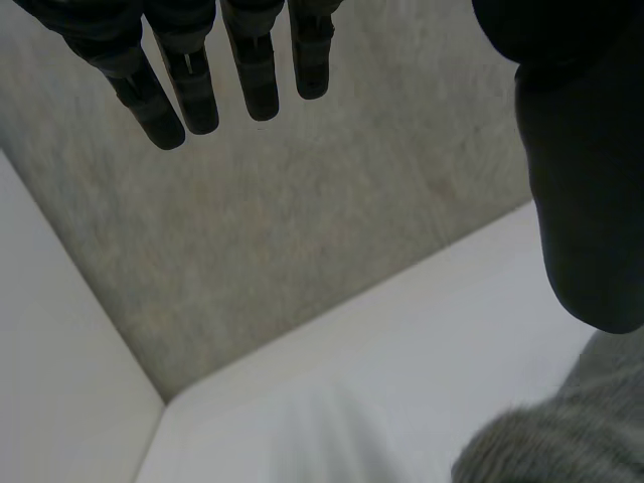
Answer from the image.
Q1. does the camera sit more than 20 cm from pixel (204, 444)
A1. yes

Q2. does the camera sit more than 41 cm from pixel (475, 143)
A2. yes

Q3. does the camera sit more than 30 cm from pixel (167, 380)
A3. yes

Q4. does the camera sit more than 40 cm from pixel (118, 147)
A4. yes

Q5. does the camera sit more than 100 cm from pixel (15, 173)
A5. no

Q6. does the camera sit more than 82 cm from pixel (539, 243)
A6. no

